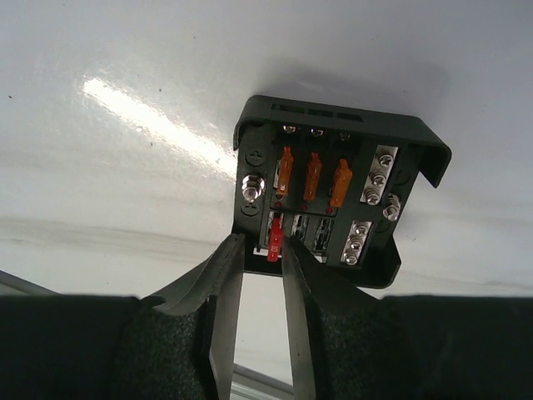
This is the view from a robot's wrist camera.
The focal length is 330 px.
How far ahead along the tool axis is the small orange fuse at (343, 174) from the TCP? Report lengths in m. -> Roughly 0.018 m ahead of the tips.
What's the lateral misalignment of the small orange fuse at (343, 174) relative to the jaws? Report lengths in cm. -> That's 3.8 cm to the right.
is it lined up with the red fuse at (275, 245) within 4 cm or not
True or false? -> true
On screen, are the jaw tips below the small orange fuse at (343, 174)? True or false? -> True.
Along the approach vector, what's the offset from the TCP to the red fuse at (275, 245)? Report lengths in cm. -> Estimated 1.1 cm.
